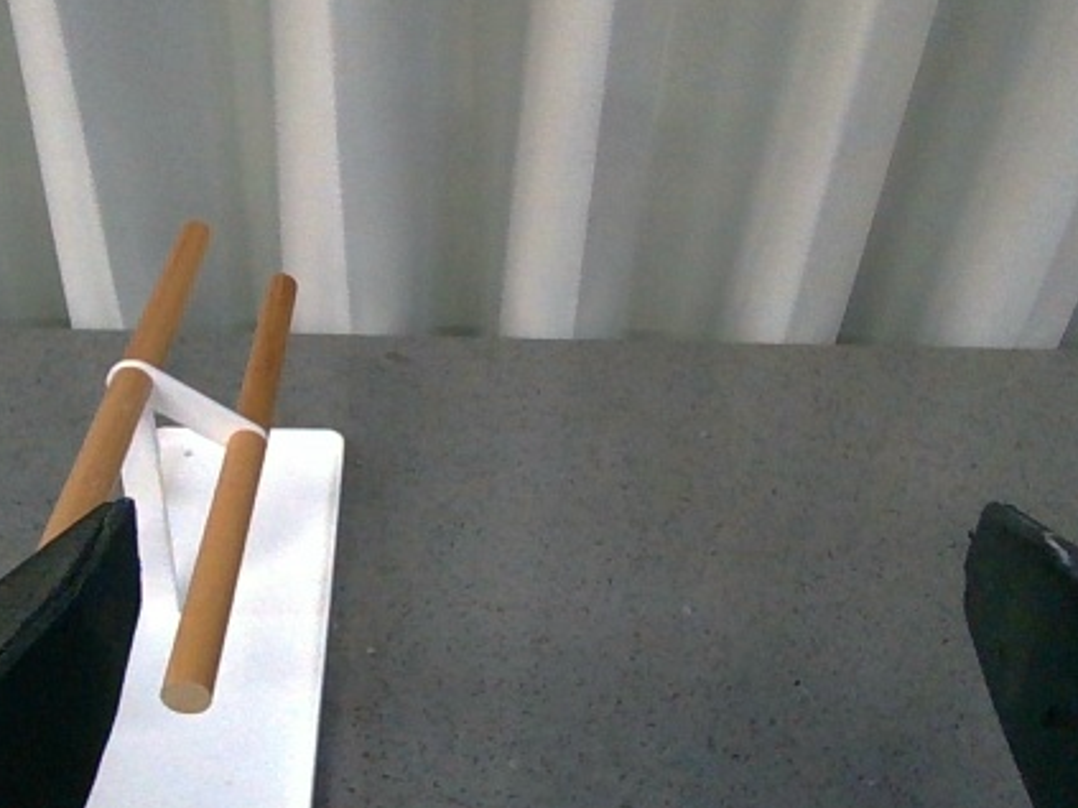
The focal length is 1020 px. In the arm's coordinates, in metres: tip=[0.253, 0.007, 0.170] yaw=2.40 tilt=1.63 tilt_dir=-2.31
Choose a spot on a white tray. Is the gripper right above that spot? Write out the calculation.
White tray: at (202, 799)
Where the gripper would land: below the image
Gap right in the image ≈ -0.094 m
Gap up in the image ≈ 0.185 m
Image right, in the arm's axes = (cos(yaw), sin(yaw)) = (cos(2.40), sin(2.40)) = (-0.737, 0.675)
Image up, in the arm's axes = (-sin(yaw), cos(yaw)) = (-0.675, -0.737)
Move = gap right × image right + gap up × image up = -0.094 × (-0.737, 0.675) + 0.185 × (-0.675, -0.737) = (-0.056, -0.200) m
New position = tip + move = (0.253, 0.007) + (-0.056, -0.200) = (0.197, -0.193) m
Length of the move = √((-0.056)² + (-0.200)²) = 0.208 m
Lined up (within 0.02 m)? 0.208 ≥ 0.02, so no
